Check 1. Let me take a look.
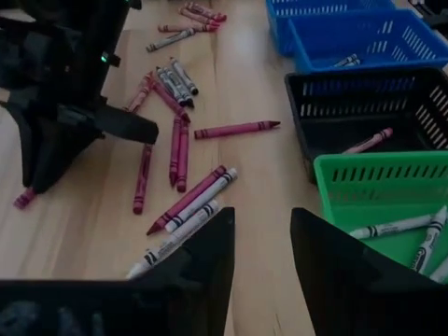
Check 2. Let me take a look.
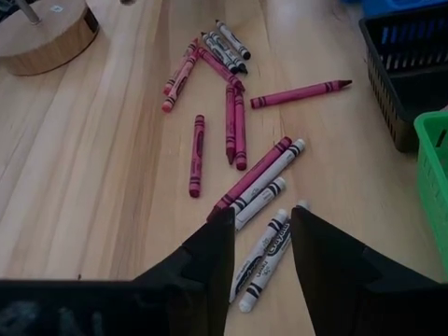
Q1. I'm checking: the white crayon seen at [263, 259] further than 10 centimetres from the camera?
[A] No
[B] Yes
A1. B

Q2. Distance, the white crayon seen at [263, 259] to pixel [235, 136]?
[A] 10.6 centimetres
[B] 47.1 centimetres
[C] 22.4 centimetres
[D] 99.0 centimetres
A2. A

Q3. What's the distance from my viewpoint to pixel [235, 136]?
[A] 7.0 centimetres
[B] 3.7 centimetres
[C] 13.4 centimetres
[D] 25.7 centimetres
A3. D

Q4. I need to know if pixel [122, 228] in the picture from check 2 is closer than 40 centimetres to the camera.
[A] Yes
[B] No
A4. A

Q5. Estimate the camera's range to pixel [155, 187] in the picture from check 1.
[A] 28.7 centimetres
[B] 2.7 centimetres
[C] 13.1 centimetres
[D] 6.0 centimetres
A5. A

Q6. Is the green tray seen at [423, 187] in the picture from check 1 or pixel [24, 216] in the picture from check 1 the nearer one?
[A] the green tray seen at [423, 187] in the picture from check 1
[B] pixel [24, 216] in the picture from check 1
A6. A

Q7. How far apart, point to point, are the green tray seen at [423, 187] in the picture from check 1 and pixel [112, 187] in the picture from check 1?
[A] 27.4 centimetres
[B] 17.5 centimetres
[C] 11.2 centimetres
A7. A

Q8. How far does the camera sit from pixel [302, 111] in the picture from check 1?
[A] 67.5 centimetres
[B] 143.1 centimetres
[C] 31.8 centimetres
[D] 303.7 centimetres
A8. C

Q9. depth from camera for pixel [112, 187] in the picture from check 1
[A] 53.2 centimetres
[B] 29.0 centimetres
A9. B

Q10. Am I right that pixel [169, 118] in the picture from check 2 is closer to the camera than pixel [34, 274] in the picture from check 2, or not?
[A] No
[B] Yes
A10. A

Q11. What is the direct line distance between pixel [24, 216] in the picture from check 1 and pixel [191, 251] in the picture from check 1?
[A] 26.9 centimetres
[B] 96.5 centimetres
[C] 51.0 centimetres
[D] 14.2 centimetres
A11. A

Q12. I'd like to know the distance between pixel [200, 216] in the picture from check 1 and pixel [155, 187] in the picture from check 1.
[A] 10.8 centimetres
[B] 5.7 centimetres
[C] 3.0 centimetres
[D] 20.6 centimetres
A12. B

